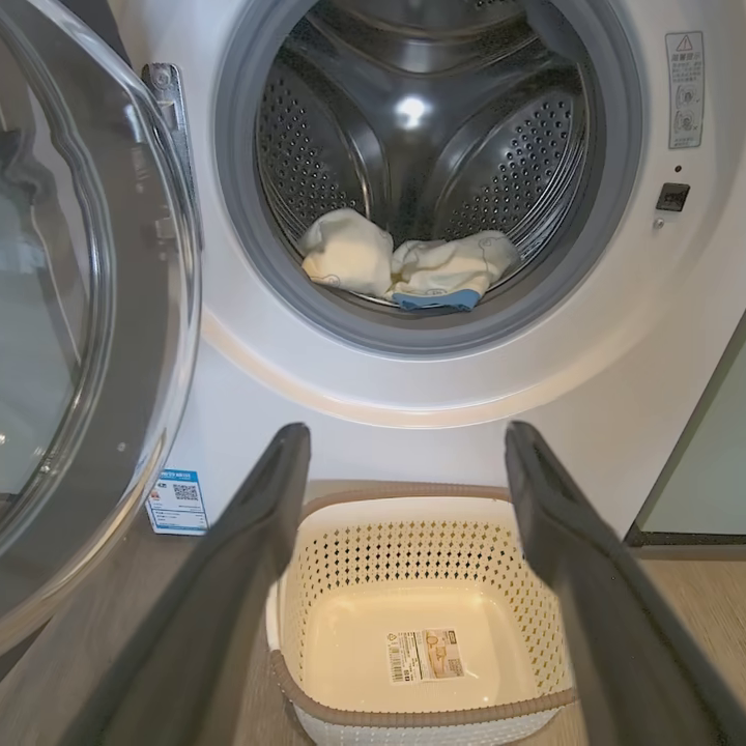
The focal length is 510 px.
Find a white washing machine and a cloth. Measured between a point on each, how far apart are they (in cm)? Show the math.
White washing machine: at (687, 107), depth ≈ 36.9 cm
Cloth: at (342, 245), depth ≈ 51.9 cm
Offset in the image plane ≈ 28.3 cm
Depth offset = 51.9 − 36.9 = 15.0 cm
Distance = √(offset in the image plane² + depth offset²) = √(28.3² + 15.0²) = 32.0 cm
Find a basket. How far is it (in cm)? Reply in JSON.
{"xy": [415, 638], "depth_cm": 58.2}
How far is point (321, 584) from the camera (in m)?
0.599
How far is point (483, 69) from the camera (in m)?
0.618
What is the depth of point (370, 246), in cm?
52.6
